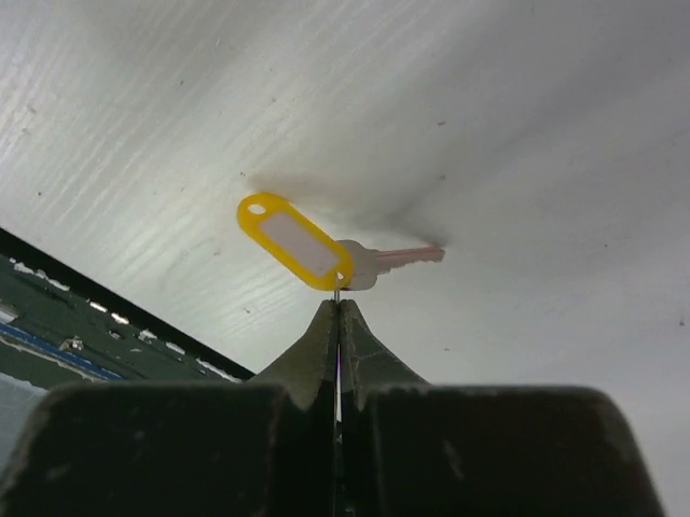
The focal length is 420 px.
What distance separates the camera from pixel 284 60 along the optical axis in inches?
4.89

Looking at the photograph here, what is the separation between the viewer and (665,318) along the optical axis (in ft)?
0.64

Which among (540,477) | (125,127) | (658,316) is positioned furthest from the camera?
(658,316)

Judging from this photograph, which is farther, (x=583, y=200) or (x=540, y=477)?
(x=583, y=200)

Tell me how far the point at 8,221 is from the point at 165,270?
2.62 inches

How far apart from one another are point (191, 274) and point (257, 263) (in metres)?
0.03

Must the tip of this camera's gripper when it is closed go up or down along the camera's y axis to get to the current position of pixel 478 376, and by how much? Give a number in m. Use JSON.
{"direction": "down", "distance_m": 0.050}

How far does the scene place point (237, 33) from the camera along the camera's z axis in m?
0.12

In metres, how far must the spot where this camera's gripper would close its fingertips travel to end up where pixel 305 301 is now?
0.06

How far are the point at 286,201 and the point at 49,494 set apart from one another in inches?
5.35

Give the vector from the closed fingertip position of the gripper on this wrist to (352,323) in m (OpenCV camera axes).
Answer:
(0.004, 0.001, -0.033)

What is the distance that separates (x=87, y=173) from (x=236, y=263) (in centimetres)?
6.7

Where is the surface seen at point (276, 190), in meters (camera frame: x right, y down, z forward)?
(-0.026, -0.026, 0.158)

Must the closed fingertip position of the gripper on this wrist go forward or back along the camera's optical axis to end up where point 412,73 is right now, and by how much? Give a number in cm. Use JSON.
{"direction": "back", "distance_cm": 2.5}

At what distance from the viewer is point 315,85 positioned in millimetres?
129

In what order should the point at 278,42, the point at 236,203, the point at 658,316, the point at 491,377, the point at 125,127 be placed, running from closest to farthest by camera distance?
1. the point at 278,42
2. the point at 125,127
3. the point at 236,203
4. the point at 658,316
5. the point at 491,377

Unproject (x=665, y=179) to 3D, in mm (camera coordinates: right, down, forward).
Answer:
(111, -28, 144)

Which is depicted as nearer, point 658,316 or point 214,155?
point 214,155

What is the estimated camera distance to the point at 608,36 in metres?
0.12

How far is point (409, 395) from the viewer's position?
3.4 cm

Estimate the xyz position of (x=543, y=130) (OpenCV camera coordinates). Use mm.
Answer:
(64, -42, 135)

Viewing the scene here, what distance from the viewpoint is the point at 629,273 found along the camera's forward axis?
17.7 centimetres

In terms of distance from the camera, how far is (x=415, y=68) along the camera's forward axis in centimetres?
12.4

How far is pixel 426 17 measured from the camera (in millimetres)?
114

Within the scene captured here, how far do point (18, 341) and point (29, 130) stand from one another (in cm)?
14.8

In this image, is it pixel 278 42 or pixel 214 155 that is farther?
pixel 214 155

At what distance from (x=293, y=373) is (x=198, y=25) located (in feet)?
0.33
